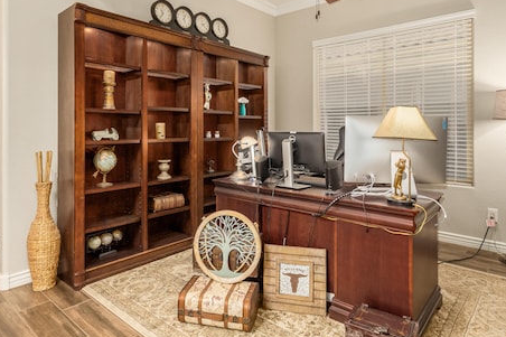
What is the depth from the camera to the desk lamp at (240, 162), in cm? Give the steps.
Edges: (244, 136), (243, 181)
True size parallel to the image plane ≈ 36.6 cm
Size in the image = √((244 − 243)² + (181 − 136)²) = 45 px
Focal length ≈ 340 px
Depth = focal length × true size ÷ size in the image = 340 × 36.6 ÷ 45 = 276.5 cm
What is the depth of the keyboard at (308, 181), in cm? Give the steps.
Edges: (295, 179), (325, 182)
True size parallel to the image plane ≈ 24.8 cm
Size in the image = √((325 − 295)² + (182 − 179)²) = 30 px
Depth = focal length × true size ÷ size in the image = 340 × 24.8 ÷ 30 = 281.1 cm
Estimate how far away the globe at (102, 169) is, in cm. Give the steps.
Edges: (105, 146), (104, 187)
True size parallel to the image plane ≈ 33.2 cm
Size in the image = √((105 − 104)² + (187 − 146)²) = 41 px
Depth = focal length × true size ÷ size in the image = 340 × 33.2 ÷ 41 = 275.3 cm
